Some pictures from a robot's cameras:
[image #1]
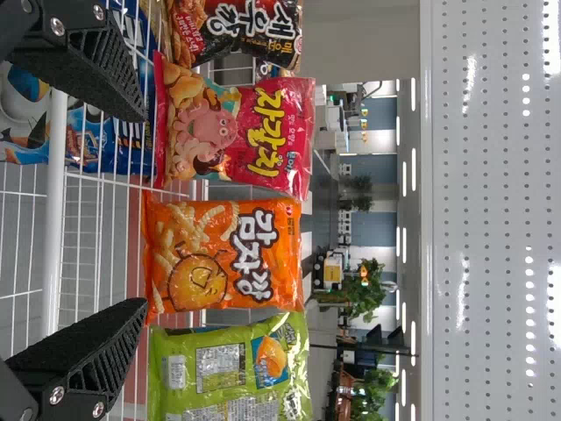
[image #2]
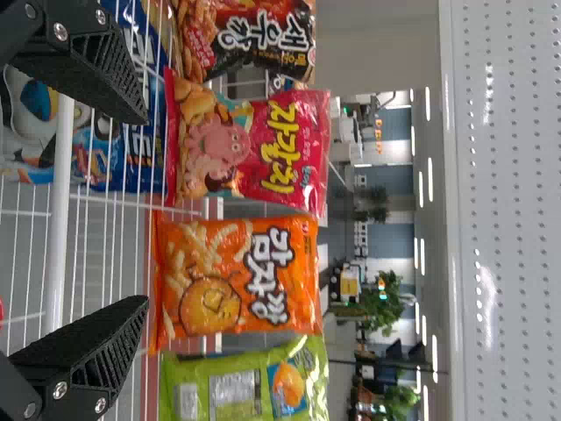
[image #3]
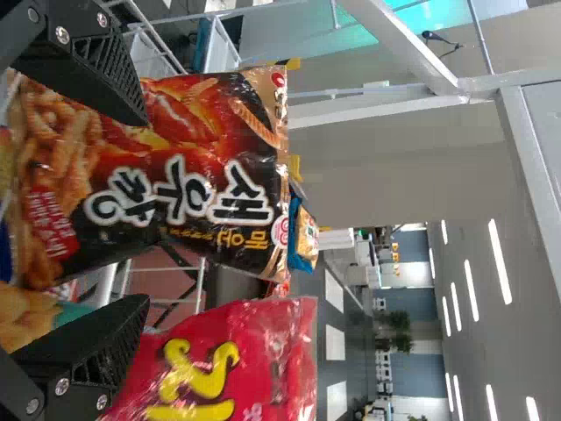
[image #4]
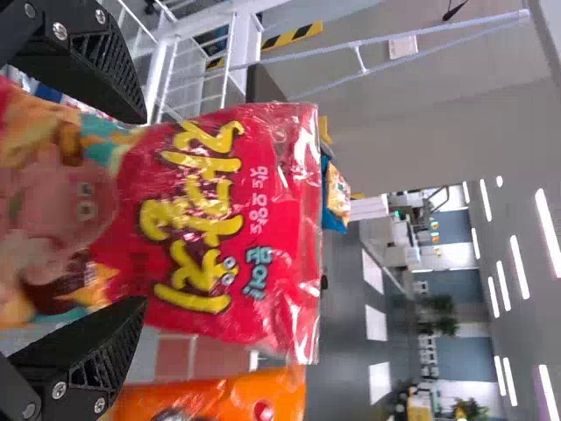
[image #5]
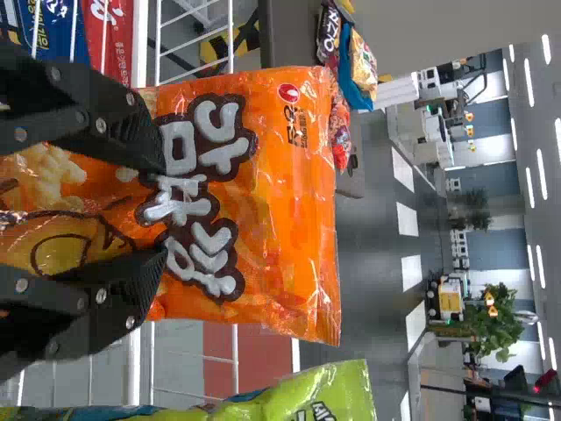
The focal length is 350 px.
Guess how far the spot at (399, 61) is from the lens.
180 cm
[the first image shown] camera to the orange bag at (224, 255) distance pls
44 cm
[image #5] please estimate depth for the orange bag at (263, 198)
16 cm
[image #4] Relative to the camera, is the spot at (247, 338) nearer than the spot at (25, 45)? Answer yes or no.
No
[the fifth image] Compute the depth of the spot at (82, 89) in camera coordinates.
12 cm
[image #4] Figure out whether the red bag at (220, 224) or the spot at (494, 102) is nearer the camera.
The red bag at (220, 224)
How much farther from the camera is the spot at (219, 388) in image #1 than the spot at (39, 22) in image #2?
35 cm
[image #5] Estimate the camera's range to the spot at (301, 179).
18 cm
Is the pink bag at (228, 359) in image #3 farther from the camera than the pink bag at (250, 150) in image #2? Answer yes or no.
No
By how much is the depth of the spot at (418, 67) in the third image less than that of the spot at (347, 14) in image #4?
148 cm
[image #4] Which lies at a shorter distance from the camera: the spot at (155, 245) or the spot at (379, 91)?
The spot at (155, 245)
